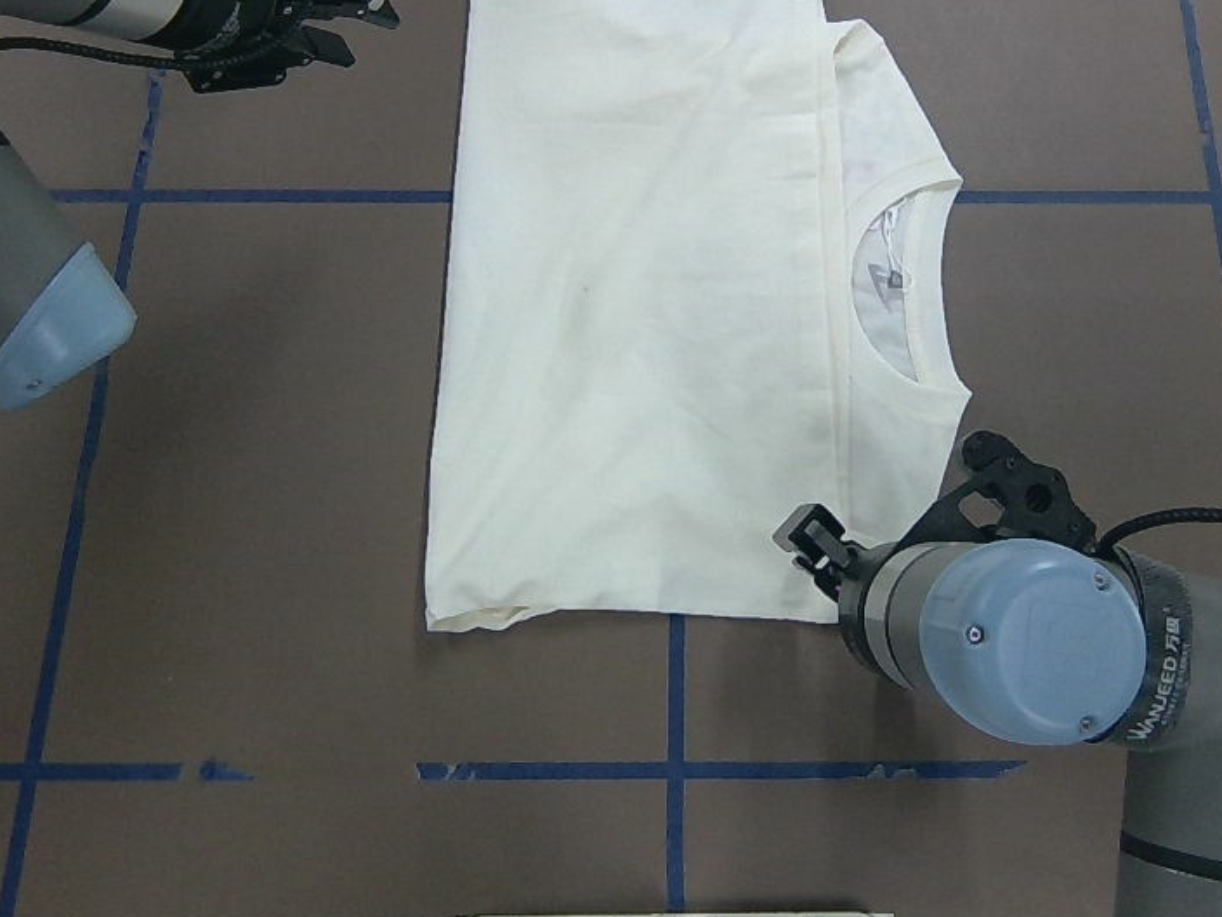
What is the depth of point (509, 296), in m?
0.85
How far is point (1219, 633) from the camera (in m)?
0.49
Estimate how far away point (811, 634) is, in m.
0.79
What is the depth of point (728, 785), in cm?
75.7
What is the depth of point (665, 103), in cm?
90.4
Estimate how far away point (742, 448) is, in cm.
82.2
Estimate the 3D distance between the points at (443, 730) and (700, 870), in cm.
18.1
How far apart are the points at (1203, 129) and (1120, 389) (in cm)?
22.8
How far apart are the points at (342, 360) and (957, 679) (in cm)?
53.4
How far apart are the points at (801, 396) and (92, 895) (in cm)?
53.6
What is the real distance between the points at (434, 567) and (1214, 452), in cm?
52.8
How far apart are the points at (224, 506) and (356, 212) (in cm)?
22.9
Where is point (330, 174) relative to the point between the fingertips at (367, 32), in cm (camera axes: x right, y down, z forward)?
-6.5, 7.1, 13.6
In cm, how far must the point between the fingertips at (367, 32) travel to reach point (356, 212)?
16.8
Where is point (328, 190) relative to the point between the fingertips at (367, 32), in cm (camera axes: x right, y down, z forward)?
-6.6, 8.3, 13.3
